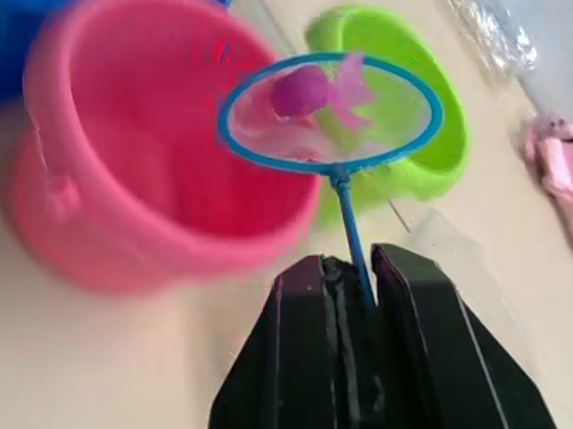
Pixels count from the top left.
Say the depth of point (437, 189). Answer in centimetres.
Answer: Approximately 30.1cm.
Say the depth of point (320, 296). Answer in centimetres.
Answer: Approximately 7.2cm.
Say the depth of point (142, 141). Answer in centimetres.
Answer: Approximately 27.2cm.
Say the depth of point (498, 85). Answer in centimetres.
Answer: Approximately 65.7cm.
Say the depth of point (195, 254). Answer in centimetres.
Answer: Approximately 19.0cm.
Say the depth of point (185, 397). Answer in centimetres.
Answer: Approximately 26.9cm.
